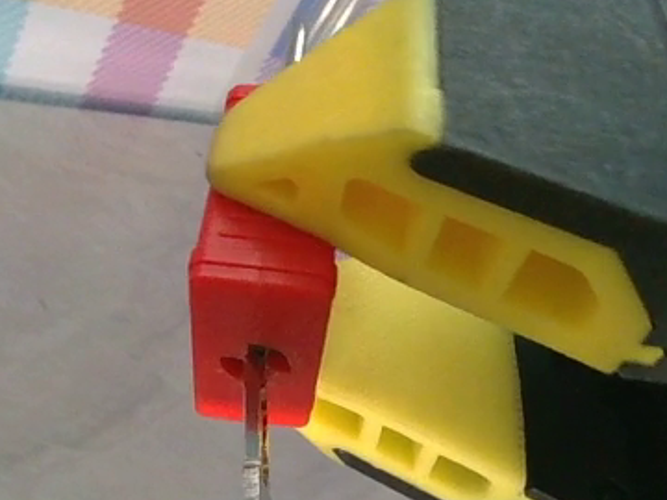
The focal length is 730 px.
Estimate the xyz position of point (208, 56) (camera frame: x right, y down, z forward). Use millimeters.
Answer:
(-134, -206, 773)

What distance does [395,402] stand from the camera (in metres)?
0.128

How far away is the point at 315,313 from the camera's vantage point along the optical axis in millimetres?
103

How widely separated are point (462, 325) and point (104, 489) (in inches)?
11.65

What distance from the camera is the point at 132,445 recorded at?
40.7 cm

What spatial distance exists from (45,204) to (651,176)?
510mm

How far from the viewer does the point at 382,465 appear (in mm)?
140

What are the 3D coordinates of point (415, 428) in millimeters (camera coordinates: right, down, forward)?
(14, 31, 128)

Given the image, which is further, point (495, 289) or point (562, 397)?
point (562, 397)

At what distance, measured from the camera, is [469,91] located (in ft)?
0.298

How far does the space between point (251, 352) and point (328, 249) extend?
0.067ft

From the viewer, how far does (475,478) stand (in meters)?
0.132

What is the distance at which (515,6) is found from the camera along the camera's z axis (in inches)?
4.08

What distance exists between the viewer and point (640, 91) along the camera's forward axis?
3.67 inches

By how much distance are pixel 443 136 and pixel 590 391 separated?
7.3 centimetres

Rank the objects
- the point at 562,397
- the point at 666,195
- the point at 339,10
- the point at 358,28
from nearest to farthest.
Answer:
the point at 666,195, the point at 358,28, the point at 562,397, the point at 339,10

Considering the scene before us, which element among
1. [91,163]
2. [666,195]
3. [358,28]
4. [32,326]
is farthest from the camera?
[91,163]

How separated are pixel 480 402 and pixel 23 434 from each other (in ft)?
1.028

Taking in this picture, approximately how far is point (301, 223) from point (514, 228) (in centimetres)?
3.0

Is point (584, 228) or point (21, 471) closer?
point (584, 228)

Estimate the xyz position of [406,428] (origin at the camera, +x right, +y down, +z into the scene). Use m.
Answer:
(0.013, 0.031, 0.129)

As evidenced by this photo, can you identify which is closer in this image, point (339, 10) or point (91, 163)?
point (91, 163)

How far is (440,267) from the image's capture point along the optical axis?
0.098 metres
